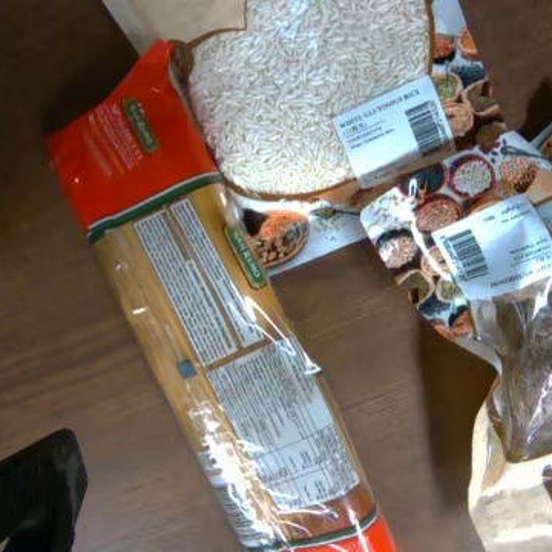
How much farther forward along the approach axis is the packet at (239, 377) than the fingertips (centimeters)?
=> I'd say 12.2 cm.
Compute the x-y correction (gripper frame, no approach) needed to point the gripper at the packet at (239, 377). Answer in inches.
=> Move the gripper 1.7 in left and 2.8 in down.
